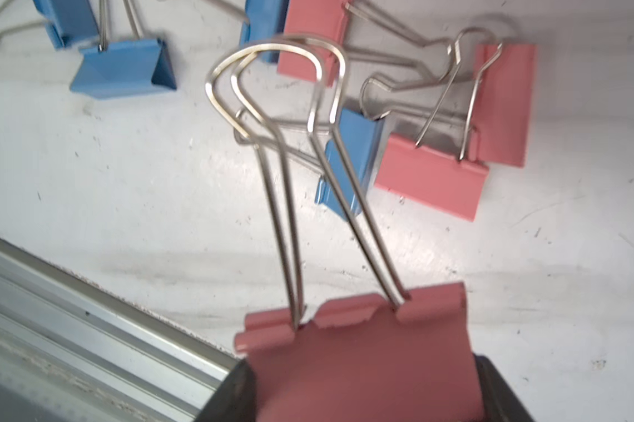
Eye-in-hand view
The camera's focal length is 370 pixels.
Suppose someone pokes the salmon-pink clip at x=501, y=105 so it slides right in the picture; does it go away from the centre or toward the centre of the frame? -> away from the centre
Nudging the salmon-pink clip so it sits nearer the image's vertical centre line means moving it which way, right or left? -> left
